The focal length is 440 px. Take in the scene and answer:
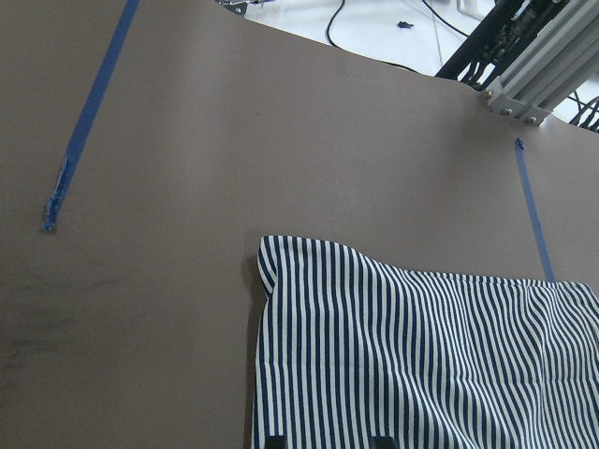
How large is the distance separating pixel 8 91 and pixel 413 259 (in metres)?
0.322

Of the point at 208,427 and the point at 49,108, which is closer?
the point at 208,427

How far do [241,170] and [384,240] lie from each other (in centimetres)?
12.6

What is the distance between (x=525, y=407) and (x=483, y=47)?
416 millimetres

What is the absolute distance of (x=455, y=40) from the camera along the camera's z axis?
71.5 centimetres

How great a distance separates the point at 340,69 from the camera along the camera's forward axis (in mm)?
426

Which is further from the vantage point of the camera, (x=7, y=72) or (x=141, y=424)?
(x=7, y=72)

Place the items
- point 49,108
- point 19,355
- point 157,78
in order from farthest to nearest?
point 157,78 > point 49,108 > point 19,355

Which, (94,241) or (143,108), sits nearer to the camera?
(94,241)

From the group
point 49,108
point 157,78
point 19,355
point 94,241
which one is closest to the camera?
point 19,355

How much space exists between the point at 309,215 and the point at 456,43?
538 millimetres

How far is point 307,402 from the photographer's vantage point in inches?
10.58

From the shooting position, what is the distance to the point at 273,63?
0.400 m

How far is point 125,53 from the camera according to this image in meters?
0.351

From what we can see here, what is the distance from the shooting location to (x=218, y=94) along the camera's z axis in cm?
36.3

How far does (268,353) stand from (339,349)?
48 millimetres

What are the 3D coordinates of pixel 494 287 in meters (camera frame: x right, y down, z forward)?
(0.158, 0.049, 0.355)

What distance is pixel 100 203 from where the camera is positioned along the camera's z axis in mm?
287

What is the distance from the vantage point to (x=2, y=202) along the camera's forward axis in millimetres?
267

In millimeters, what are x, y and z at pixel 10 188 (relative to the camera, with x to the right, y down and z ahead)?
(-182, -24, 273)

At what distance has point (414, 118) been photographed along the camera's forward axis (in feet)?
1.402

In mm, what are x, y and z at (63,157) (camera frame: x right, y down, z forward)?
(-160, -47, 294)

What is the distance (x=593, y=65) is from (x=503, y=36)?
0.138m
